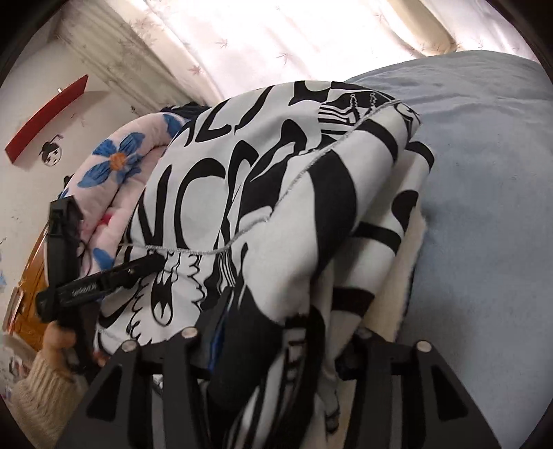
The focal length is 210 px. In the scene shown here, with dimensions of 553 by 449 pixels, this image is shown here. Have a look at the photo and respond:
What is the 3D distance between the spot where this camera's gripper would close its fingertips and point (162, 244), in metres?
0.138

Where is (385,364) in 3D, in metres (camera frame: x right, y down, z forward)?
(0.039, 0.046, 0.061)

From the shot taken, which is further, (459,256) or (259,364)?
(459,256)

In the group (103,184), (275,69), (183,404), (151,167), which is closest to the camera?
(183,404)

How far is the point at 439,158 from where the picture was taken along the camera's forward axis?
0.212 metres

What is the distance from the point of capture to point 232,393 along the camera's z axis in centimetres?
5.8

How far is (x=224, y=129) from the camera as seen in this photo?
0.195m

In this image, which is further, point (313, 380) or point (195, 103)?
point (195, 103)

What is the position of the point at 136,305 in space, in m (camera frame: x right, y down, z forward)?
(-0.138, 0.066, 0.169)

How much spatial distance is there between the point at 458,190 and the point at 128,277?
360 mm

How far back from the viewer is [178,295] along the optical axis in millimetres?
162

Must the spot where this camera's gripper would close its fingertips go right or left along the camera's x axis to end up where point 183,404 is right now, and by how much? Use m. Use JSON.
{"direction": "left", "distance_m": 0.029}

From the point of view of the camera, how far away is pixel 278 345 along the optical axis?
6.2 cm

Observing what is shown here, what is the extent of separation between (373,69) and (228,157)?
0.773m

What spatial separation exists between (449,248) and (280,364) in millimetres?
195

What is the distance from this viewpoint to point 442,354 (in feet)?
0.384

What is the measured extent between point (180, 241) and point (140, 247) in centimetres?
6.3

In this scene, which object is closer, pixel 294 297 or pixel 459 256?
pixel 294 297

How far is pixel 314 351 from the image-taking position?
0.229ft

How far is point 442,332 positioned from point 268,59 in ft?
3.113

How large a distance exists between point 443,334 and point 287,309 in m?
0.162

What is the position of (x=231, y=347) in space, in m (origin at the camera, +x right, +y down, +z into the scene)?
(-0.015, 0.036, 0.063)

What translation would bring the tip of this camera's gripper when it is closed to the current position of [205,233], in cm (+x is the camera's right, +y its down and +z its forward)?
(-6.3, -4.0, 4.9)

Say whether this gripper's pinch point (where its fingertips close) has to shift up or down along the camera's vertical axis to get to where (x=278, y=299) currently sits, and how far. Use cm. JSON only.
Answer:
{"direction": "up", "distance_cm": 1.8}

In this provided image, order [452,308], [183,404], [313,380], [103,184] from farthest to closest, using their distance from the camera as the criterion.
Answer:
1. [103,184]
2. [452,308]
3. [313,380]
4. [183,404]

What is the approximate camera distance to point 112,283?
0.151 m

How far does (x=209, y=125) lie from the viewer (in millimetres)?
208
